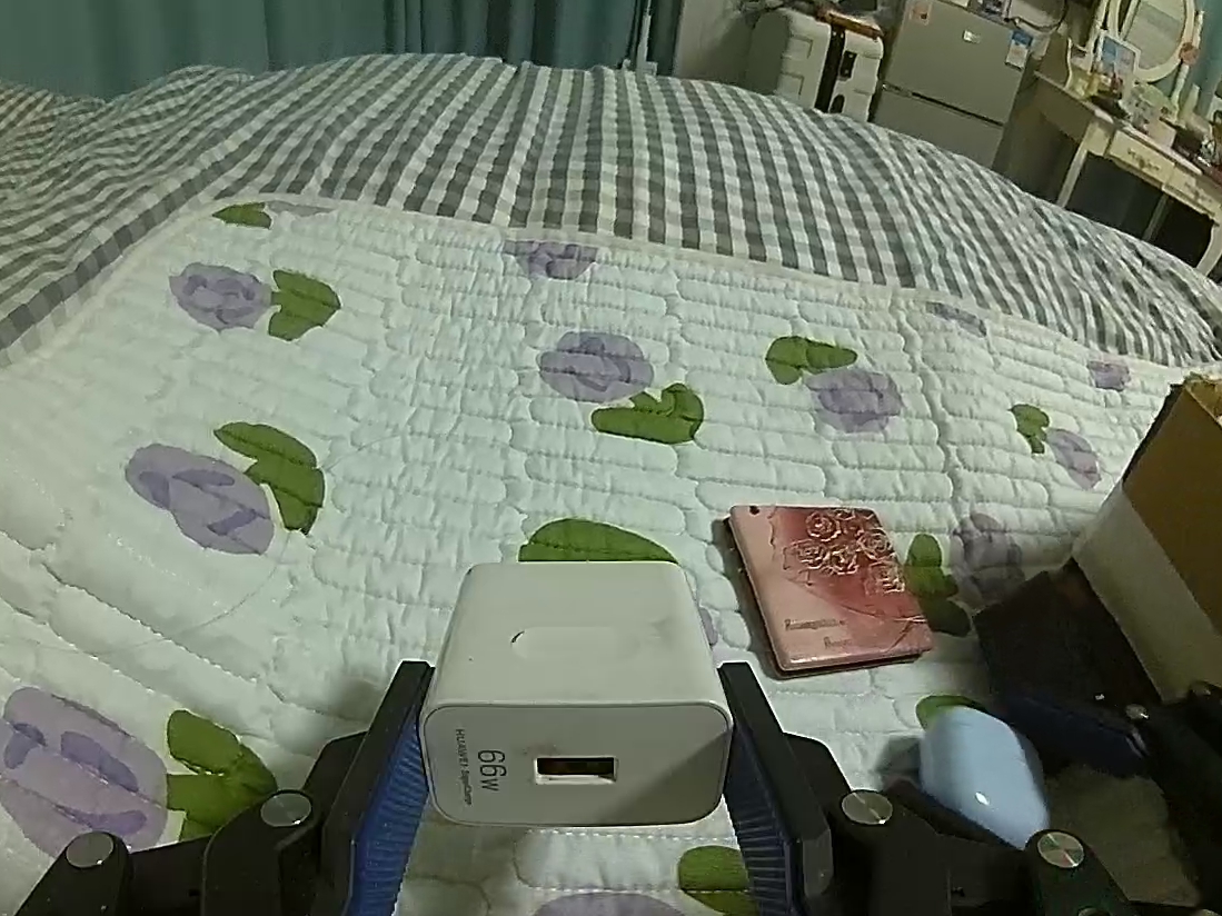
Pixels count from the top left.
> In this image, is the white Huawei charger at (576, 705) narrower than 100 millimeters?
yes
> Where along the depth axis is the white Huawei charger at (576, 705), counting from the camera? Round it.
10 centimeters
